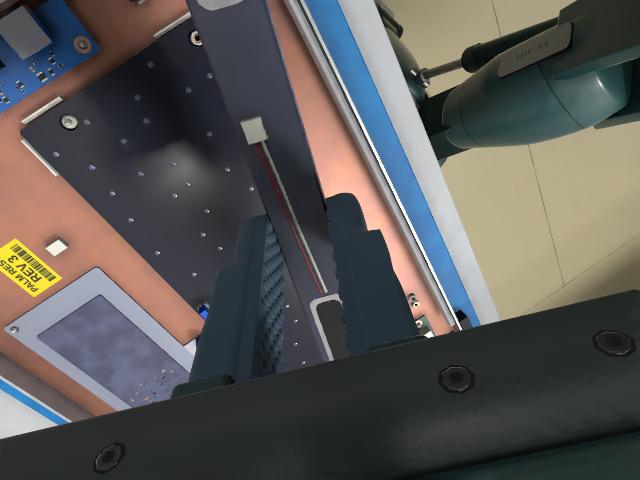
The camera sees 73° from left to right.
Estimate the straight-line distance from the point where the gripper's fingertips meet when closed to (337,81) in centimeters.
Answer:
10.3

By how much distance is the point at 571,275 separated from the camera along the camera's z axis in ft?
5.392

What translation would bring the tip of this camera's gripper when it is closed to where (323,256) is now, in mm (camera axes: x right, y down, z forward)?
(7, 10, 1)

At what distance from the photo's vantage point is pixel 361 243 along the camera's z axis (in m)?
0.115

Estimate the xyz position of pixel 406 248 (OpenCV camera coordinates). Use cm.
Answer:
(5.9, 0.6, 29.4)

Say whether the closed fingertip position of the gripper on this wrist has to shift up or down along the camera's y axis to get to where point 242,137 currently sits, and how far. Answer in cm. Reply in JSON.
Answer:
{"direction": "up", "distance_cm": 2.7}

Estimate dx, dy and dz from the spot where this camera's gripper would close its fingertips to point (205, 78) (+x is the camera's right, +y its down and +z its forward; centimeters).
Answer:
(-4.9, -7.4, 5.4)

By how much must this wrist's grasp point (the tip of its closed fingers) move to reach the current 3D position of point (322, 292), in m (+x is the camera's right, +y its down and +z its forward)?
(0.007, 0.024, 0.009)

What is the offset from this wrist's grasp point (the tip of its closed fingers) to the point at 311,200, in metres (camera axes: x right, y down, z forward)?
(0.003, -0.009, -0.010)

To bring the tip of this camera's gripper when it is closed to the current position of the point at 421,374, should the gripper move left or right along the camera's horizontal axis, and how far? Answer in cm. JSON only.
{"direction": "right", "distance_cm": 2.0}

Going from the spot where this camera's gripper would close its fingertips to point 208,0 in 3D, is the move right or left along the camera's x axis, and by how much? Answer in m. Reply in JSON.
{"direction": "left", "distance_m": 0.023}

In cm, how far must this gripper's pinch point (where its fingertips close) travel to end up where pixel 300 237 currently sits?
0.5

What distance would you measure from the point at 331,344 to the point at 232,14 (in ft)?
0.403

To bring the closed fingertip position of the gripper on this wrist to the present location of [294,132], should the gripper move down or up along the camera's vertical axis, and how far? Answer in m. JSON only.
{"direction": "up", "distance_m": 0.029}

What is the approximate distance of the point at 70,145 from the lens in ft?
0.659

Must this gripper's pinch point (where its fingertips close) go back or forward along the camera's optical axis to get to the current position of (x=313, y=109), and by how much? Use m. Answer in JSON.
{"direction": "forward", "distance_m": 0.080}

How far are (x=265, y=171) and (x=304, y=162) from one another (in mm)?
13

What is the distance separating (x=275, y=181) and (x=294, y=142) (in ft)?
0.047

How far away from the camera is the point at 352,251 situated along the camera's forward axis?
0.368ft

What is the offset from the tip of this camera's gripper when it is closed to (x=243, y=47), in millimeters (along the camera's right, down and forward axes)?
(-15, -49, -35)
